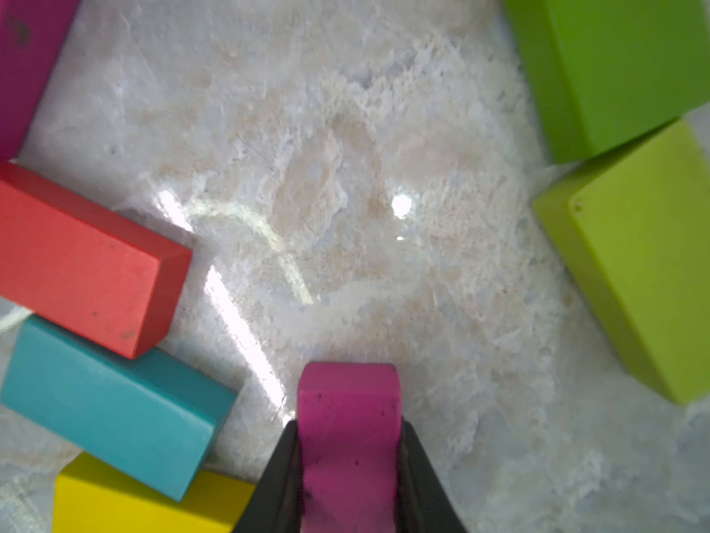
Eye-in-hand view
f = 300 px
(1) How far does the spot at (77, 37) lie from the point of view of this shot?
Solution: around 8.3 centimeters
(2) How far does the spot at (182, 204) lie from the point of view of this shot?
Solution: around 9.0 centimeters
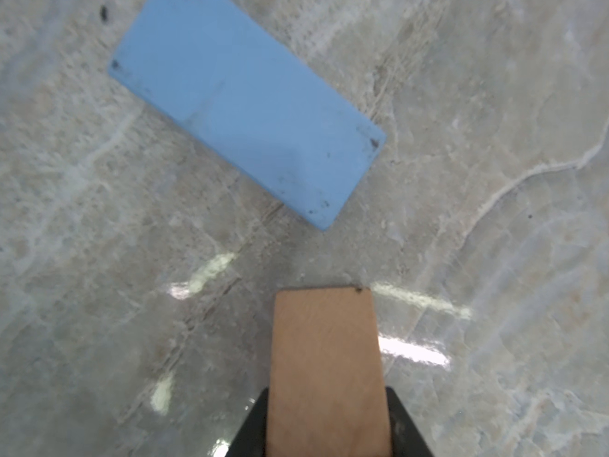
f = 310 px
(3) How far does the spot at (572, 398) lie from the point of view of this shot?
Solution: around 11.0 centimeters
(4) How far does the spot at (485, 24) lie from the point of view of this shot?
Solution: around 8.7 centimeters
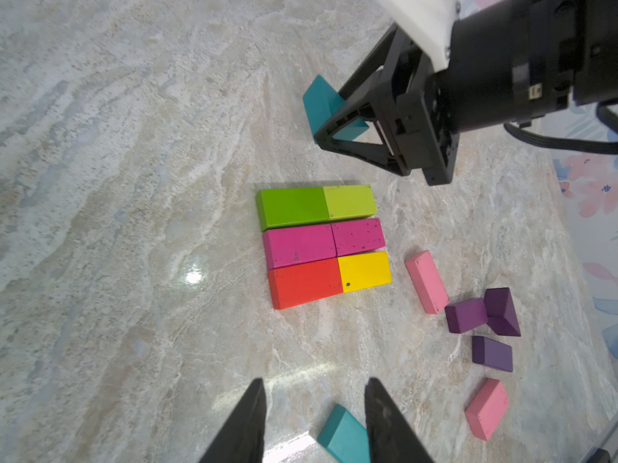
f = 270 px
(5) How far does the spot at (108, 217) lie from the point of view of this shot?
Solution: around 17.6 centimeters
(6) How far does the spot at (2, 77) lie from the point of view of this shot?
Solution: around 16.8 centimeters
